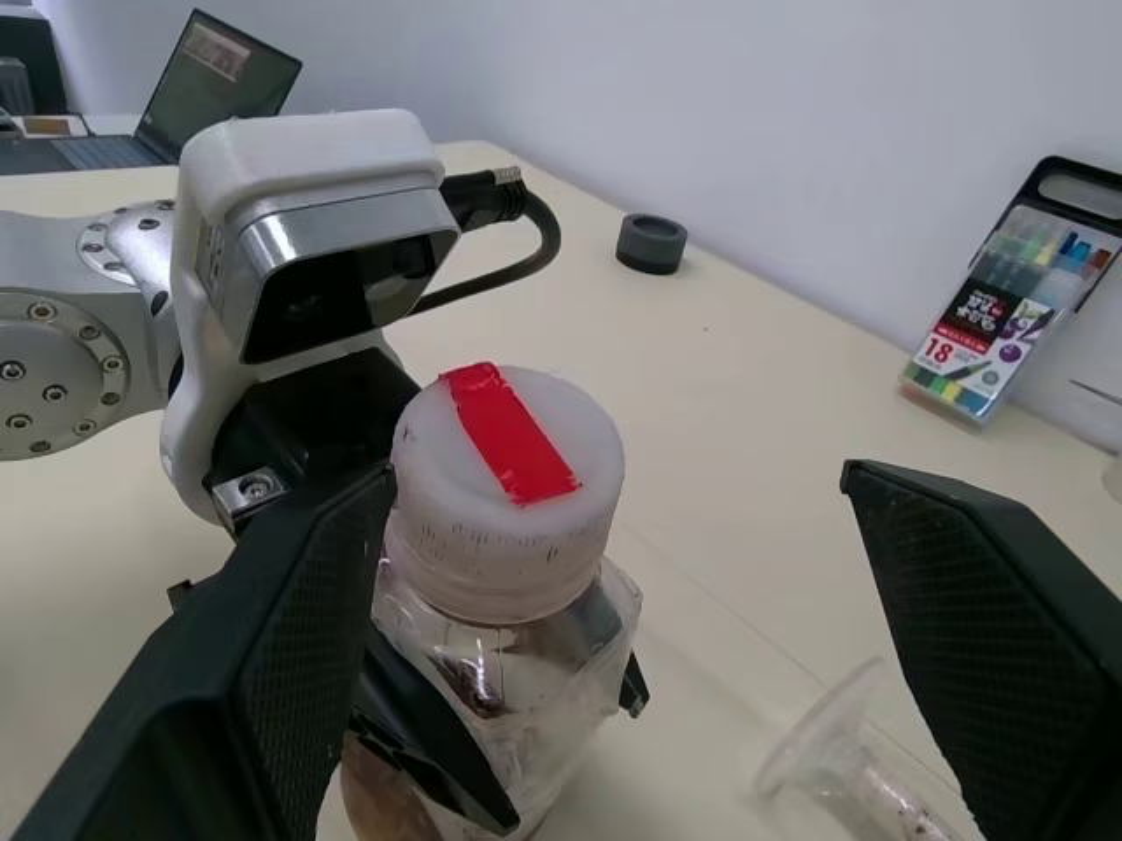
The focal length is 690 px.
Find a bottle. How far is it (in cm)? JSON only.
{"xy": [500, 596], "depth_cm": 12.0}
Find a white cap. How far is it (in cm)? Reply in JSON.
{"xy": [493, 561], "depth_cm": 11.3}
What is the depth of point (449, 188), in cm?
16.3
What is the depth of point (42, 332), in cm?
18.5
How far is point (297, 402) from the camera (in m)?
0.164
